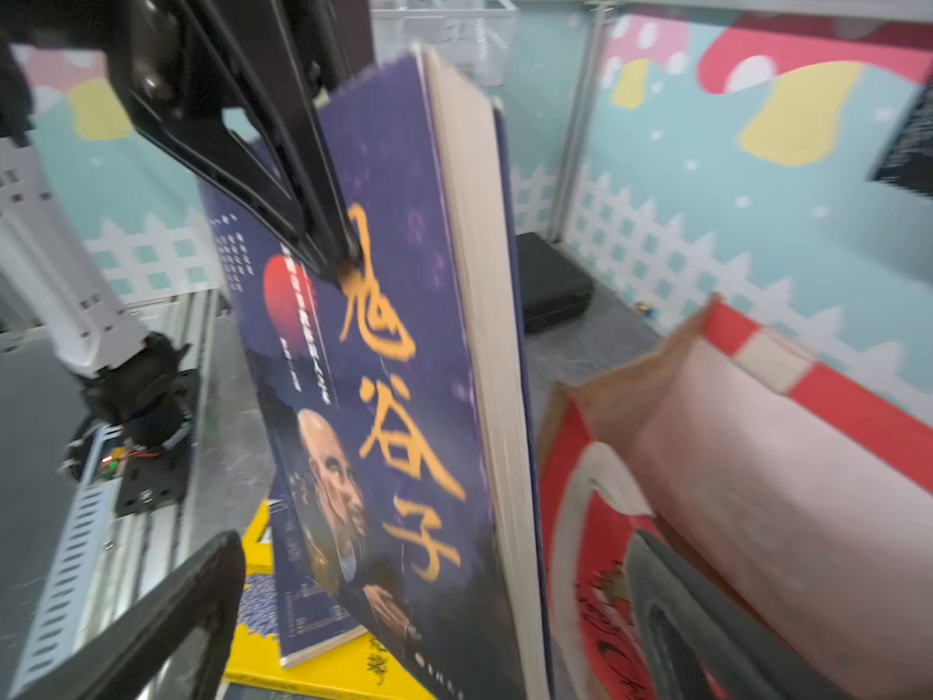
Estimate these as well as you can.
Tell me the horizontal and vertical moves to align the end effector with the dark blue book at pixel [318, 625]. Answer in inches.
Left 3.8 inches, down 9.6 inches.
After a 8 inches push forward along its pointing axis, is the end effector still shy of the dark blue book at pixel [318, 625]? Answer yes or no.
No.
